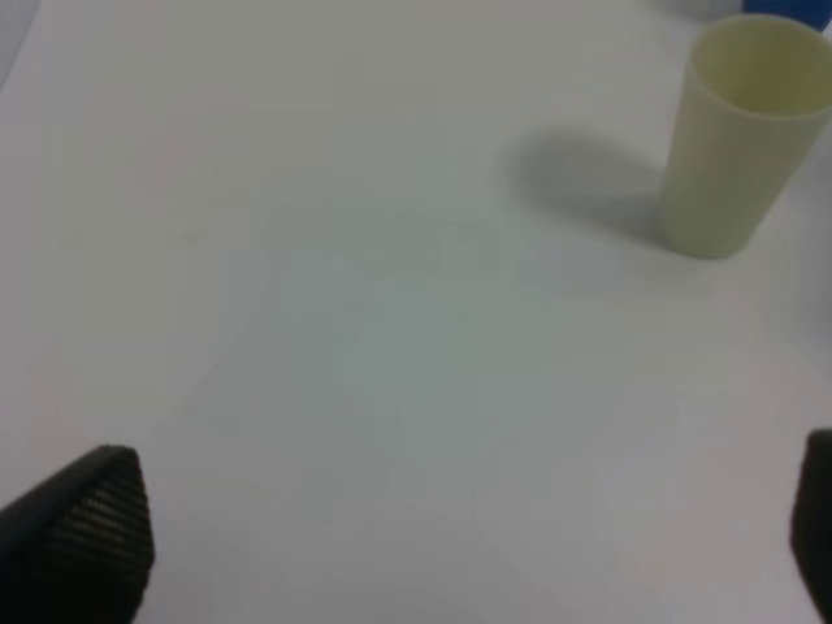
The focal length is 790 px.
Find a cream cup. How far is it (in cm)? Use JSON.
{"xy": [739, 137], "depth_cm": 33.8}
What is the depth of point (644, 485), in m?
0.334
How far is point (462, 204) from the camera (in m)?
0.443
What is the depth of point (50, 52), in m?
0.545
